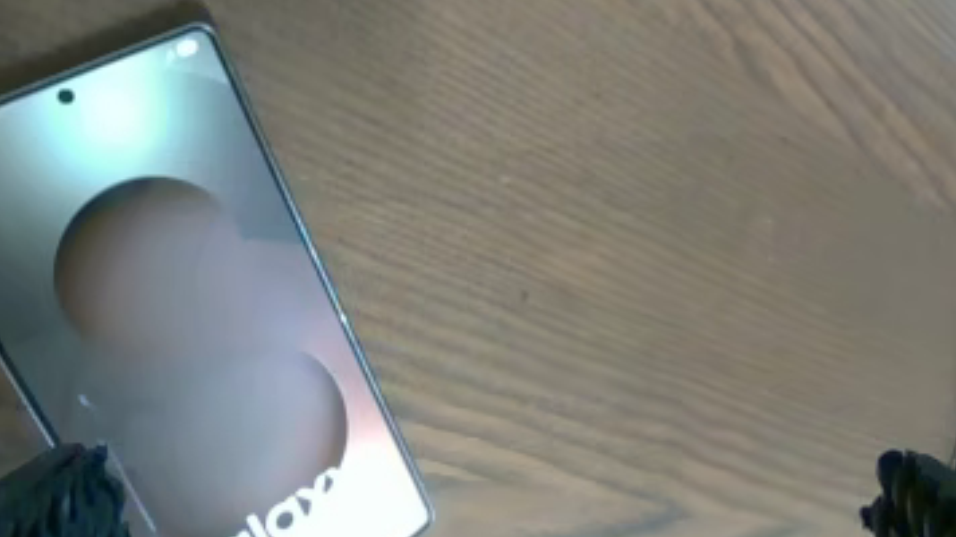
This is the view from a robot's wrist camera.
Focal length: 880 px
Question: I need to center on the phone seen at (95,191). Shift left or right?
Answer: Left, as far as I can tell.

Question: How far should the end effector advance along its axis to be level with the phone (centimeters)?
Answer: Something like 11.2 centimetres.

